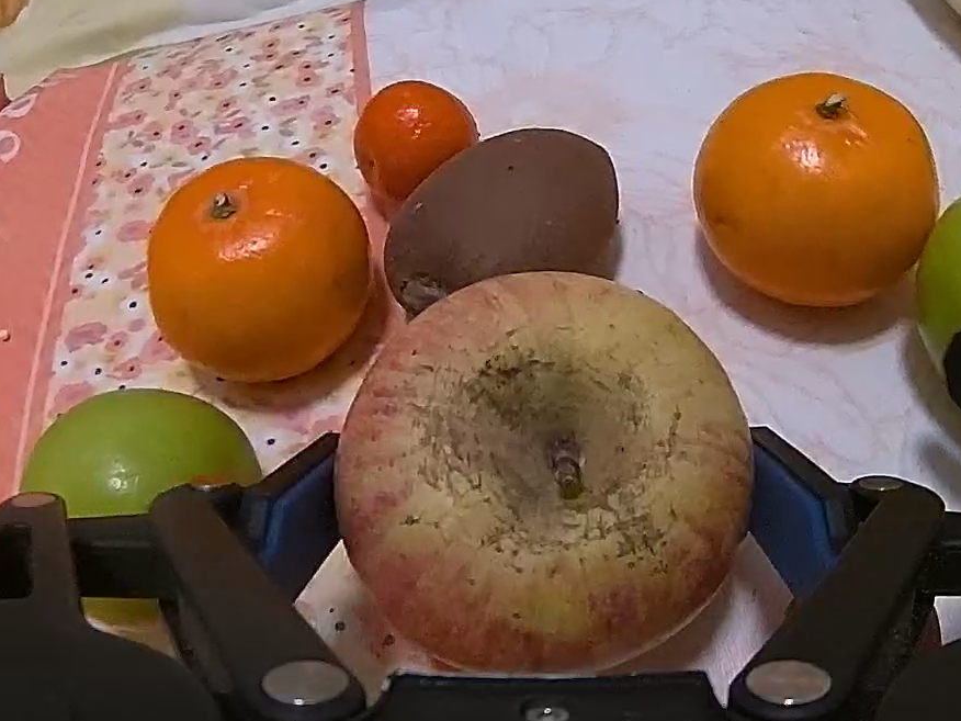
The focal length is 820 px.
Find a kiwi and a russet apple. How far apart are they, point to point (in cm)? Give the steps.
Kiwi: at (527, 200), depth ≈ 19.1 cm
Russet apple: at (545, 472), depth ≈ 11.6 cm
Difference in the image plane ≈ 4.5 cm
Depth difference = 19.1 − 11.6 = 7.5 cm
Straight-line distance = √(difference in the image plane² + depth difference²) = √(4.5² + 7.5²) = 8.7 cm
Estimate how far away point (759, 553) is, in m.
0.16
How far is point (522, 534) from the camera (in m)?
0.11
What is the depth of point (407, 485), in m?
0.11
